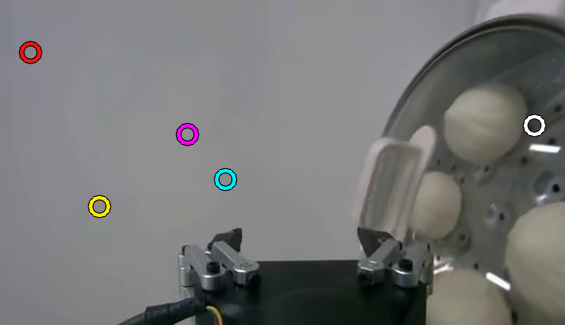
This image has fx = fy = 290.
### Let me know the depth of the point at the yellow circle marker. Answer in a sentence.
Seen from the camera, the point at the yellow circle marker lies at a depth of 23.8 inches.

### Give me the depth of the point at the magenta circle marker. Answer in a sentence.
The distance from the camera to the point at the magenta circle marker comes out to 23.3 inches.

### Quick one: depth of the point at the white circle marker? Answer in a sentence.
The point at the white circle marker is at a depth of 9.9 inches.

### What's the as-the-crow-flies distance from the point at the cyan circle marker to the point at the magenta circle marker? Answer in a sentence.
The direct distance between the point at the cyan circle marker and the point at the magenta circle marker works out to 4.7 inches.

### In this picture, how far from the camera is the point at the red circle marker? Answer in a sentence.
From the viewpoint of this photo, the point at the red circle marker is 22.0 inches away.

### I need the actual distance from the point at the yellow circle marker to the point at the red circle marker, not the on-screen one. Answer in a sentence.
In the real scene, the point at the yellow circle marker and the point at the red circle marker are separated by 12.8 inches, point to point.

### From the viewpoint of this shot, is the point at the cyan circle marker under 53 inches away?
yes

